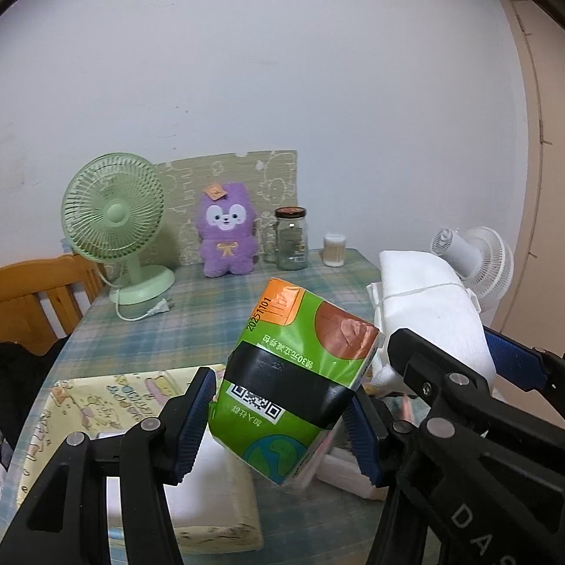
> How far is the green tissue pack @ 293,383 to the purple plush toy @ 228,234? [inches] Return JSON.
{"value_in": 20.8}
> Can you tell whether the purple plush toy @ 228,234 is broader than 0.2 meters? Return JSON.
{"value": false}
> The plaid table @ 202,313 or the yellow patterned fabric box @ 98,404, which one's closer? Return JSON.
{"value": "yellow patterned fabric box"}
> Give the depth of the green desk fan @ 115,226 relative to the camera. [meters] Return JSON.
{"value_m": 0.411}
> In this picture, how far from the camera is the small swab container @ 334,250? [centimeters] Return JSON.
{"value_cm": 62.0}
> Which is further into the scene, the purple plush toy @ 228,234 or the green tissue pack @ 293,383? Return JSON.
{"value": "purple plush toy"}
